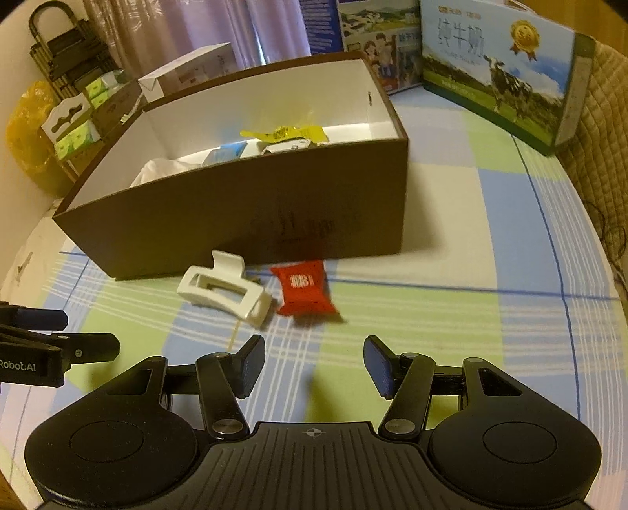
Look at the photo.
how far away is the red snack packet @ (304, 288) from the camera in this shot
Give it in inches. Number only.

9.3

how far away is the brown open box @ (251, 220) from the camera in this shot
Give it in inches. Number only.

8.9

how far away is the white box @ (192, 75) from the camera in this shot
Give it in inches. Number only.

18.0

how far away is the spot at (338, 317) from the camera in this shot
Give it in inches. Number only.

9.5

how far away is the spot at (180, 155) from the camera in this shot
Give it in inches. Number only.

17.4

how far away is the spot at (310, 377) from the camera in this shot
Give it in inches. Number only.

8.5

